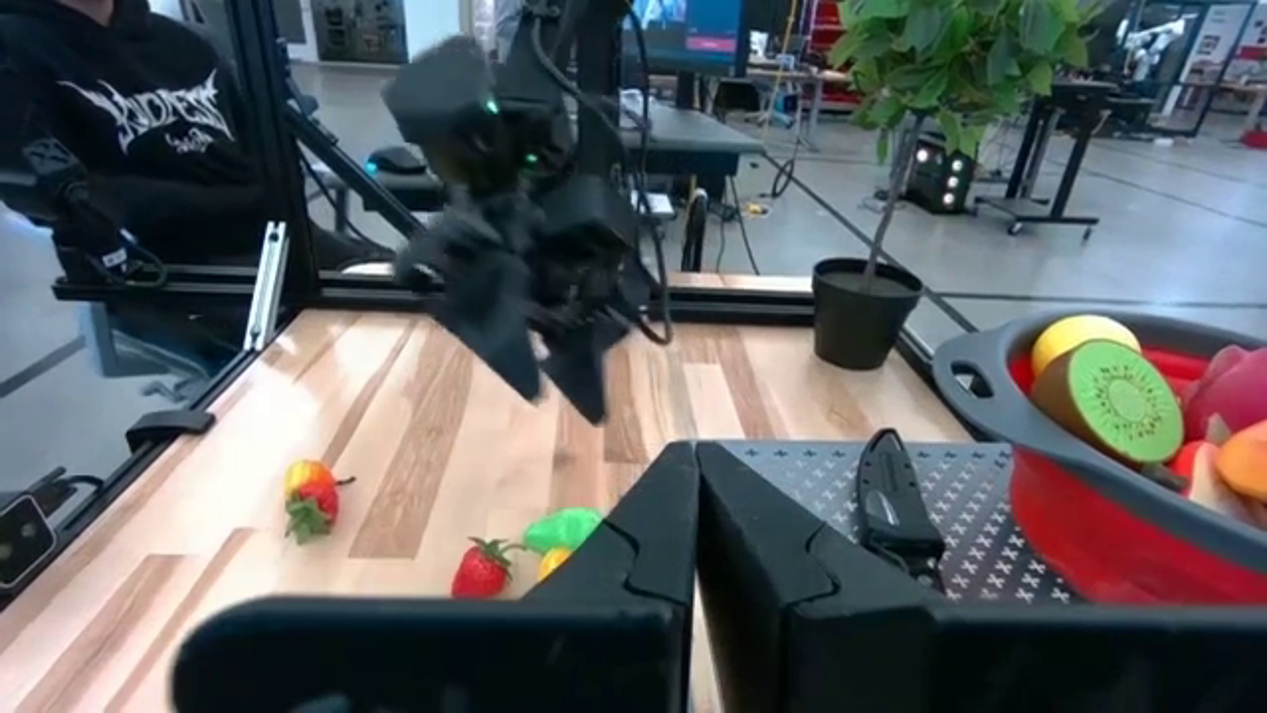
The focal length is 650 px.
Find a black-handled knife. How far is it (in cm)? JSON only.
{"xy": [899, 535], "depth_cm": 27.5}
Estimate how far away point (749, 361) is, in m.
0.74
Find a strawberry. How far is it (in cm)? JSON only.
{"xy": [482, 577], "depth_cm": 40.6}
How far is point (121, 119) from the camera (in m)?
1.17
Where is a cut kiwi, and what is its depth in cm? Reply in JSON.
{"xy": [1101, 393], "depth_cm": 23.9}
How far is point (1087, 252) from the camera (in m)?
4.08
